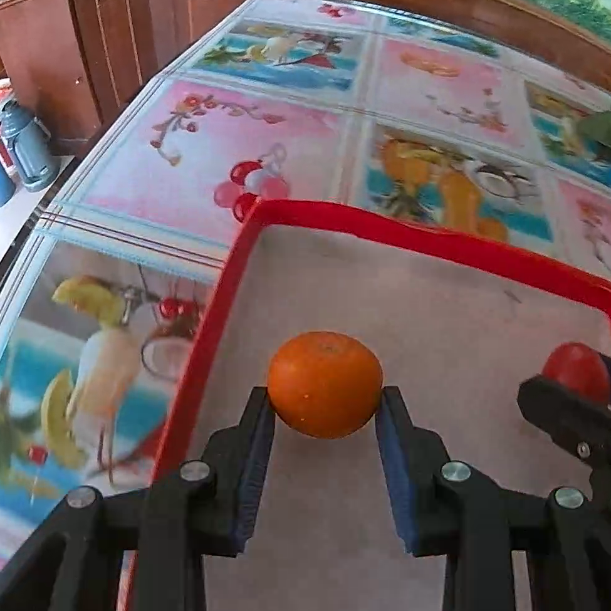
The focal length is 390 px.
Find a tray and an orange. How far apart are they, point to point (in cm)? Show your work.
Tray: at (326, 598), depth ≈ 10.4 cm
Orange: at (326, 380), depth ≈ 10.5 cm
Gap in the image plane ≈ 8.1 cm
Depth gap = 10.5 - 10.4 = 0.1 cm
Total distance = √(gap in the image plane² + depth gap²) = √(8.1² + 0.1²) = 8.1 cm
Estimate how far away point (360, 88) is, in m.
0.26
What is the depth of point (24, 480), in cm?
10.4
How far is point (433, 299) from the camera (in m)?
0.17
